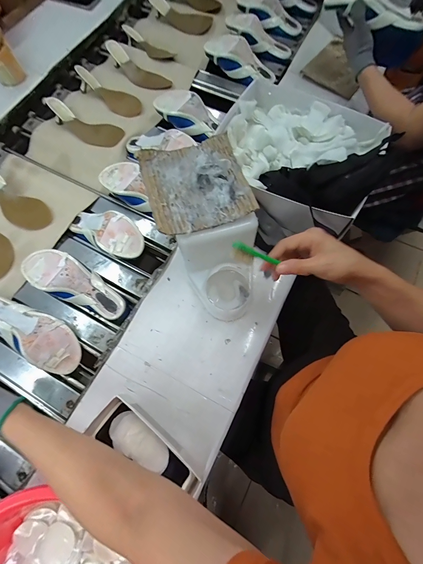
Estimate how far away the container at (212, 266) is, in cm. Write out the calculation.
Opposite edges: (228, 223), (228, 321)
Actual span ~ 17.3 cm
Span in pixels = 321 - 223 = 98 px
Focal length ~ 260 px
Distance from the camera = focal length * actual span / span in pixels = 260 * 17.3 / 98 = 45.9 cm
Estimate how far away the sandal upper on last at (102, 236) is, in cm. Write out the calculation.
Opposite edges: (80, 212), (142, 253)
Actual span ~ 16.6 cm
Span in pixels = sqrt((142 - 80)**2 + (253 - 212)**2) = 74 px
Distance from the camera = focal length * actual span / span in pixels = 260 * 16.6 / 74 = 58.3 cm
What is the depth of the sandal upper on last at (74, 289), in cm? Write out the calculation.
Opposite edges: (24, 259), (127, 308)
Actual span ~ 24.0 cm
Span in pixels = sqrt((127 - 24)**2 + (308 - 259)**2) = 114 px
Distance from the camera = focal length * actual span / span in pixels = 260 * 24.0 / 114 = 54.7 cm
